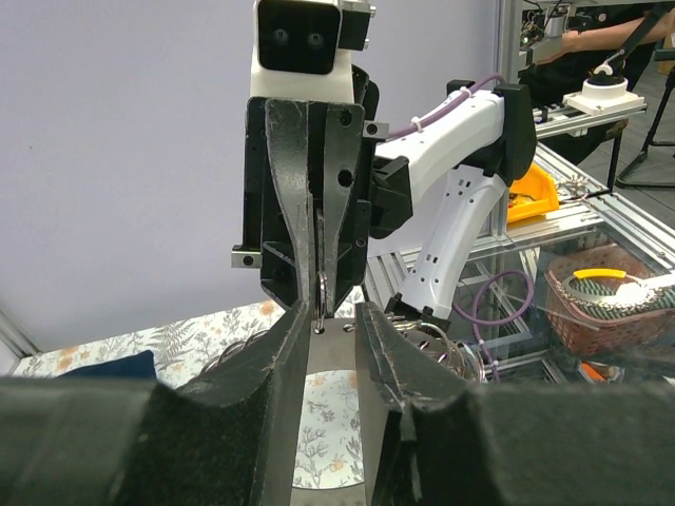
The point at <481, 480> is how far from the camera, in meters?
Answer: 0.033 m.
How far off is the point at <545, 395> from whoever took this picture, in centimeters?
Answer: 3.3 cm.
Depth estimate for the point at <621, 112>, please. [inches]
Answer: 46.2 in.
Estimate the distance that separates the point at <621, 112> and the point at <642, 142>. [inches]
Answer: 80.7 in.
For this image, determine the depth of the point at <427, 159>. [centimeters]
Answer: 39.5 cm.
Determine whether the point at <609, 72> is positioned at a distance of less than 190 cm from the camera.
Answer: Yes.
